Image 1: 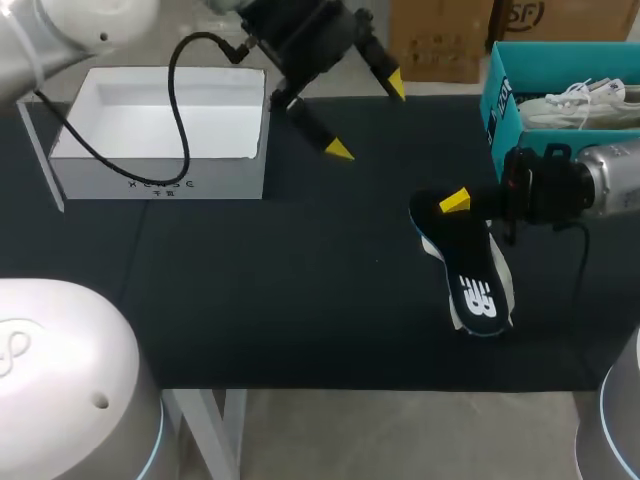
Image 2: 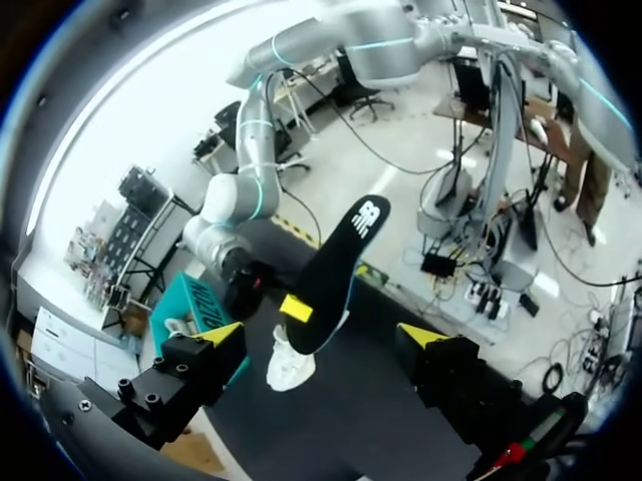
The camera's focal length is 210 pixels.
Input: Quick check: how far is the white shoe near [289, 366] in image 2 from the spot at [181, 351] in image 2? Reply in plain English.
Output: Straight-line distance, the white shoe near [289, 366] in image 2 to the spot at [181, 351] in image 2: 17 inches.
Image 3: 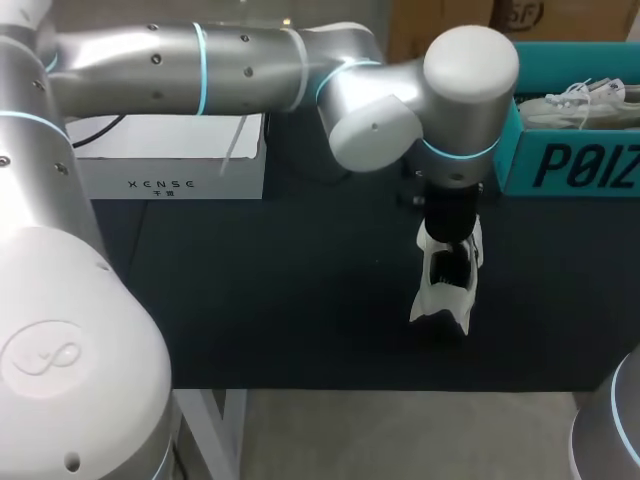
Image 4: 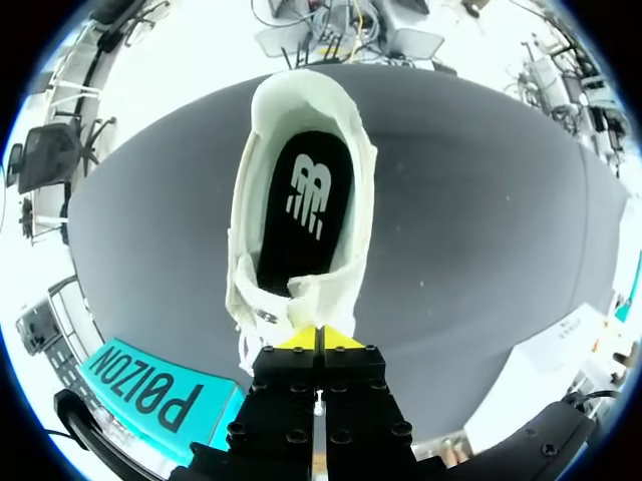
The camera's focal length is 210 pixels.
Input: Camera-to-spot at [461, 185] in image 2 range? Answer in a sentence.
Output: The spot at [461, 185] in image 2 has a depth from the camera of 40 inches.
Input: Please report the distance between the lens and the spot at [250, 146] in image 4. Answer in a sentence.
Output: By my estimate, the spot at [250, 146] in image 4 is 4 inches from the camera.
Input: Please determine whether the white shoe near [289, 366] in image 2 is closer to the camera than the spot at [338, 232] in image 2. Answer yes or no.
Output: No
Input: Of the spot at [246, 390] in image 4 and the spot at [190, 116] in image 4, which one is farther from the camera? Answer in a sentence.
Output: Between the spot at [190, 116] in image 4 and the spot at [246, 390] in image 4, the more distant from the lens is the spot at [246, 390] in image 4.
